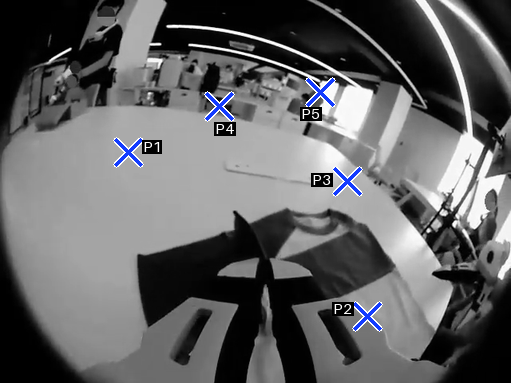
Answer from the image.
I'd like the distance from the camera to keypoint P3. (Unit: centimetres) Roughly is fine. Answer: 63 centimeters
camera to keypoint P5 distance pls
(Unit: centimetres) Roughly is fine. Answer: 357 centimeters
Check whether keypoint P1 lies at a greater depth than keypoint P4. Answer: No
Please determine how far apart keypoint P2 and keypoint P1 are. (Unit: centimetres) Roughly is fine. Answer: 63 centimeters
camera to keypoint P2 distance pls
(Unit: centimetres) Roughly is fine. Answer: 17 centimeters
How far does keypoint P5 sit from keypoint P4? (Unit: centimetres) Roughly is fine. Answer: 281 centimeters
